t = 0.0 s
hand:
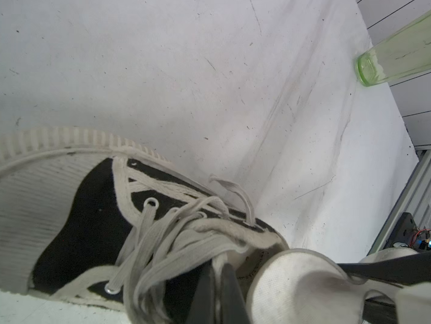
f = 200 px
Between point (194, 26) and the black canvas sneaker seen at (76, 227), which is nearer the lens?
The black canvas sneaker seen at (76, 227).
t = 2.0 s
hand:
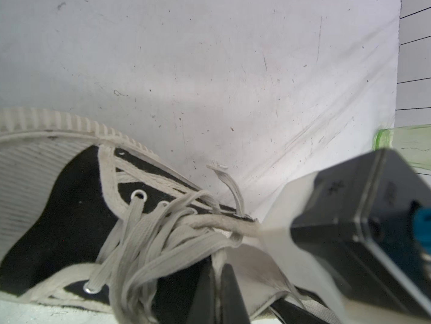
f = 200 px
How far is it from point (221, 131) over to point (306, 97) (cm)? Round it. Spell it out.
Fifteen centimetres.
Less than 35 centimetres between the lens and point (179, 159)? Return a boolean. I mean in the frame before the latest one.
True
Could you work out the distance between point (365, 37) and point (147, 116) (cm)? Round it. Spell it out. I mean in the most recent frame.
Thirty-nine centimetres.
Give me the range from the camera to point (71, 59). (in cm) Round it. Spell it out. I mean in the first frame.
Eighteen centimetres.
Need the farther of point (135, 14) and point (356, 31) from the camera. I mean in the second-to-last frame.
Point (356, 31).
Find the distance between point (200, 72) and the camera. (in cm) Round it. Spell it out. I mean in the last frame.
Nineteen centimetres.
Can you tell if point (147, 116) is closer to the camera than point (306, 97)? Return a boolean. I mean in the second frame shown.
True
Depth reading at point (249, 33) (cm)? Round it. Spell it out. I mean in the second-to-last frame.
Twenty-seven centimetres.
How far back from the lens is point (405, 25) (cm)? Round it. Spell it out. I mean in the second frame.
Forty-six centimetres.
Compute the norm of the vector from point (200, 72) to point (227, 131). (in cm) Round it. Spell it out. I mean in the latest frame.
Six centimetres.
